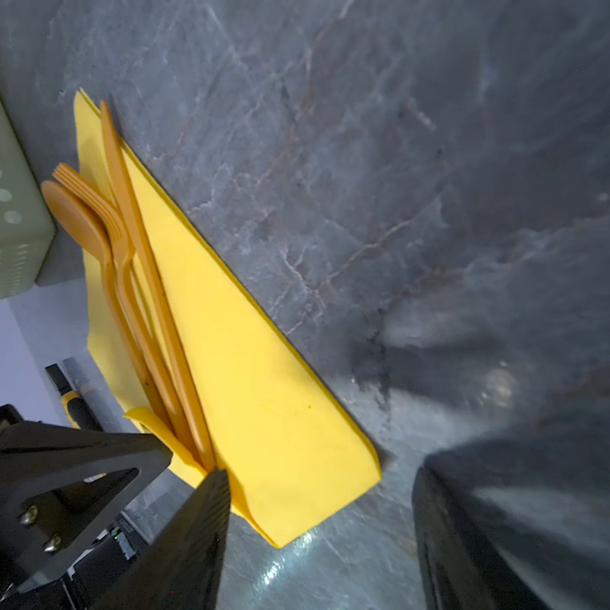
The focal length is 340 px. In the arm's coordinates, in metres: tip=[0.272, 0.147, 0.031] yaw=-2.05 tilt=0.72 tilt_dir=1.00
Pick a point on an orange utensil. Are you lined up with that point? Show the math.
Orange utensil: at (124, 193)
Where the gripper would land if it went straight down: (355, 446)
Offset right in the image ≈ -0.120 m
Offset up in the image ≈ 0.062 m
Image right, in the arm's axes = (cos(yaw), sin(yaw)) = (cos(-2.05), sin(-2.05)) = (-0.461, -0.887)
Image up, in the arm's axes = (-sin(yaw), cos(yaw)) = (0.887, -0.461)
Move = offset right × image right + offset up × image up = -0.120 × (-0.461, -0.887) + 0.062 × (0.887, -0.461) = (0.110, 0.078) m
New position = tip + move = (0.272, 0.147) + (0.110, 0.078) = (0.382, 0.225) m
Distance to move = √(0.110² + 0.078²) = 0.135 m
Lined up (within 0.02 m)? 0.135 ≥ 0.02, so no
